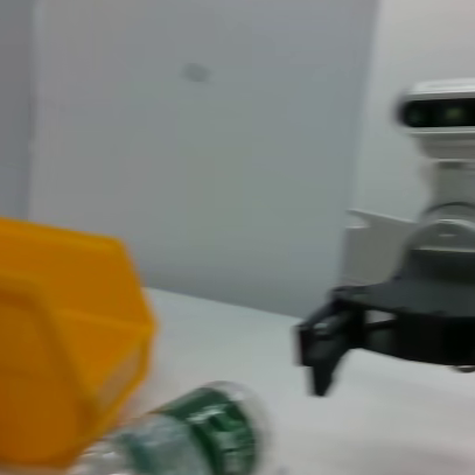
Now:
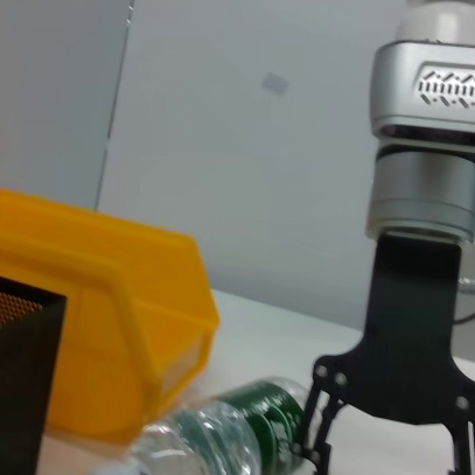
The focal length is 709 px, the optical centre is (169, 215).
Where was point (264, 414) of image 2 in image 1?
[209, 425]
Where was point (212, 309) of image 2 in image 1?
[147, 314]
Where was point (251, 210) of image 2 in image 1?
[183, 206]
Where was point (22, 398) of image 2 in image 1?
out of view
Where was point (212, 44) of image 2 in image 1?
[129, 38]
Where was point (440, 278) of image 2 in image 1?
moved
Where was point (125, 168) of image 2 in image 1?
[49, 172]
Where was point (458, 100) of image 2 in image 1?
moved
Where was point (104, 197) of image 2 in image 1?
[29, 204]
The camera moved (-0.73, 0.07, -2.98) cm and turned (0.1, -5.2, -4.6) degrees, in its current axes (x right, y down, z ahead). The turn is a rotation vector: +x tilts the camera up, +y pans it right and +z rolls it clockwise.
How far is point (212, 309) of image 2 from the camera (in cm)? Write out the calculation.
Match in image 1: (147, 314)
Lens distortion: small
Without the rotation = (147, 314) rotated by (-0.1, 5.2, 4.6) degrees = (203, 316)
Shift in x = 203 − 212 = -9 px, too small to triangulate
Estimated depth ≈ 54.8 cm
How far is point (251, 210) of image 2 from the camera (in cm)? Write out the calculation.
Match in image 1: (183, 206)
Lens distortion: small
Without the rotation = (183, 206) rotated by (-0.1, 5.2, 4.6) degrees = (248, 211)
Shift in x = 248 − 251 = -3 px, too small to triangulate
Estimated depth ≈ 90.8 cm
